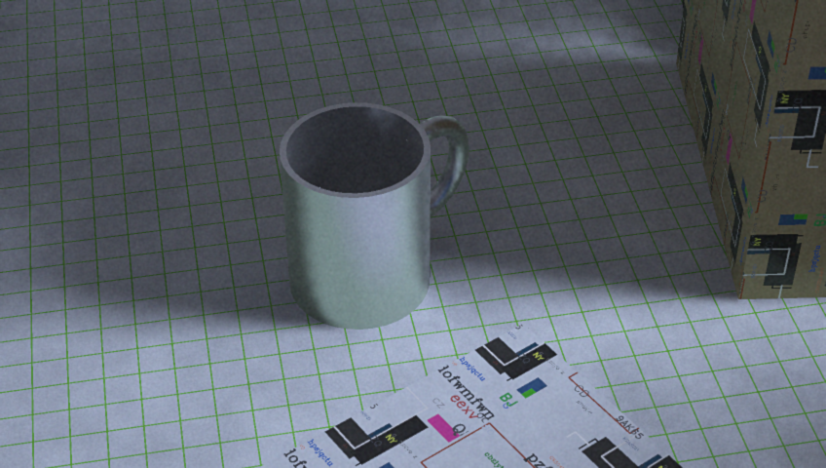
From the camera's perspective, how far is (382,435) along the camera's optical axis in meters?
0.689

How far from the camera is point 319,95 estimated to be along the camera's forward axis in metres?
0.874

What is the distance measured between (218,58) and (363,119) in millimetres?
191

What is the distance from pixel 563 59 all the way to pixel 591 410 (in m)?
0.266

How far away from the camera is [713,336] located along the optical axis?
0.734m

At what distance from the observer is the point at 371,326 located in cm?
73.7

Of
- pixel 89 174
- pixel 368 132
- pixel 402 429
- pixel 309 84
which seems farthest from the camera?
pixel 309 84

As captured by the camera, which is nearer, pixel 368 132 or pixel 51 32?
pixel 368 132

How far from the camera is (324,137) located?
2.425ft

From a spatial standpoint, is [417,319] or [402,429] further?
[417,319]

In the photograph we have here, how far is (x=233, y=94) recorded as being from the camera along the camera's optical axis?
0.874m

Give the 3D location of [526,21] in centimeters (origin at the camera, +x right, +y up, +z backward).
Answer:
(6.7, 12.5, -92.6)

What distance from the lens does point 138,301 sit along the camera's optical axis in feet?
2.468

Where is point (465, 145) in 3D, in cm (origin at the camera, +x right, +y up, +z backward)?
(2.5, 4.3, -76.0)

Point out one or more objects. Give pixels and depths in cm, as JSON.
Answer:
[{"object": "mug", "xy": [367, 234], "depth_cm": 69.9}]

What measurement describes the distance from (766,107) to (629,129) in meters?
0.165

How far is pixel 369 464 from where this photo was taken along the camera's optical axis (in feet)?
2.222

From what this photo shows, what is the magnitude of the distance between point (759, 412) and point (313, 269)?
0.691 feet
